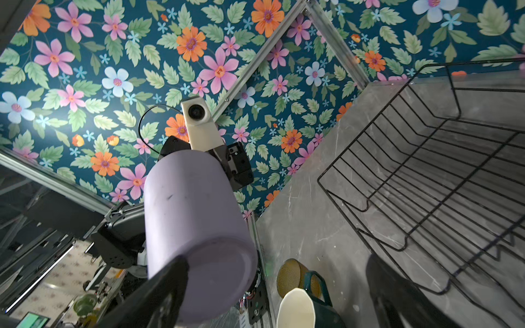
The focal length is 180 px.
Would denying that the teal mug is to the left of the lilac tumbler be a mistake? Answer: no
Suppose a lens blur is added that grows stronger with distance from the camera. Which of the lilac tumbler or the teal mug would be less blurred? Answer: the lilac tumbler
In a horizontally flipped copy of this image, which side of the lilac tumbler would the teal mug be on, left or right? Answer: left
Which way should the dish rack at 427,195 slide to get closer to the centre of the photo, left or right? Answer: left
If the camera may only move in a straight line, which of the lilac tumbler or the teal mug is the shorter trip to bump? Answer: the lilac tumbler
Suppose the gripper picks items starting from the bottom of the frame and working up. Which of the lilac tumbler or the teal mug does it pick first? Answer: the teal mug
